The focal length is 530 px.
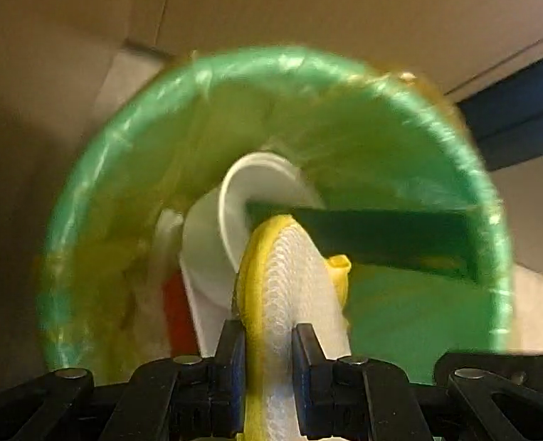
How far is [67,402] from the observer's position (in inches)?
3.38

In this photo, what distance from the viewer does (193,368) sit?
105mm

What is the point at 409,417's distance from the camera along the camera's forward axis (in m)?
0.083

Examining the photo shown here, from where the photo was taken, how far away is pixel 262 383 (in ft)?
0.463

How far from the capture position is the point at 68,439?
83 mm

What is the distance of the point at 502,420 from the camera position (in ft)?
0.251

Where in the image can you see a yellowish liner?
(404, 94)

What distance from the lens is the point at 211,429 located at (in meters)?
0.100

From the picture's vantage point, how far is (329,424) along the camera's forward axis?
106 millimetres
